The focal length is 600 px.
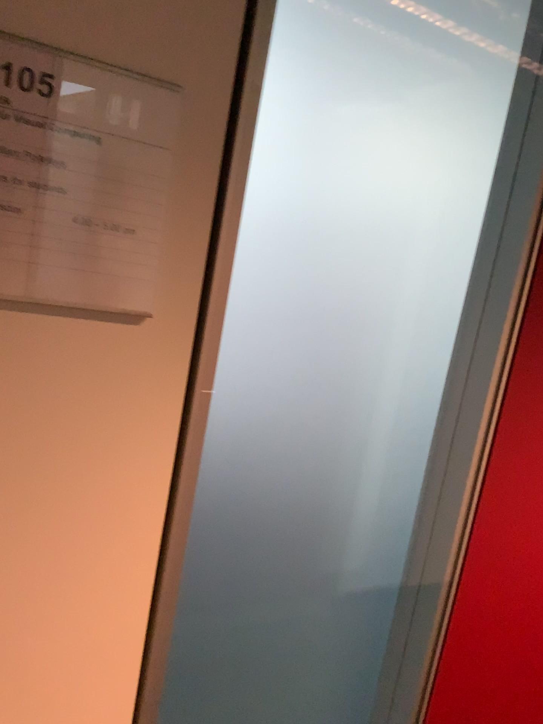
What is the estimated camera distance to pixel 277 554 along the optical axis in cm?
88

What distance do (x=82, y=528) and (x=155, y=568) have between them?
0.10 meters

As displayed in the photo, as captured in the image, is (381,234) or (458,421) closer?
(381,234)

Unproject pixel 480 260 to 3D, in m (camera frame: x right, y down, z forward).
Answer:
(0.31, -0.14, 0.88)

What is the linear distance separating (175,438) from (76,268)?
0.68ft

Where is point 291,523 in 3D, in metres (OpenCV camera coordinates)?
(0.03, 0.25, 0.87)

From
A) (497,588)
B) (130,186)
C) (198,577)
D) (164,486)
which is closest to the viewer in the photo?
(130,186)

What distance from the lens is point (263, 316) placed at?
2.54ft

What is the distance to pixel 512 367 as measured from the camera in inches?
34.6

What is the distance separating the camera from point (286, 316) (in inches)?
31.1

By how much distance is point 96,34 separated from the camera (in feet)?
1.71

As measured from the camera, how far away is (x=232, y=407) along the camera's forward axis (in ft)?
2.58

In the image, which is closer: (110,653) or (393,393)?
(110,653)

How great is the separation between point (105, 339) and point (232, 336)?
21 centimetres

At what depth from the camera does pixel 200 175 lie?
0.59 meters

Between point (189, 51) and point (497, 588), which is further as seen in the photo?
point (497, 588)

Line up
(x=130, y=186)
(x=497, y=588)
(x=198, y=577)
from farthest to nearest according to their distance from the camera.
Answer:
1. (x=497, y=588)
2. (x=198, y=577)
3. (x=130, y=186)

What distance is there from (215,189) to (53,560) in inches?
16.0

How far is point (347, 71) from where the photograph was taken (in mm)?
749

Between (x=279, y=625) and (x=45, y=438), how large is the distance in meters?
0.51

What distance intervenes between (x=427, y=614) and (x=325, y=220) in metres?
0.61

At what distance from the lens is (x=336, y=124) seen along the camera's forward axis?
0.76 metres

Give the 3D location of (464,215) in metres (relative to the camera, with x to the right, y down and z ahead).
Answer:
(0.29, -0.21, 0.90)
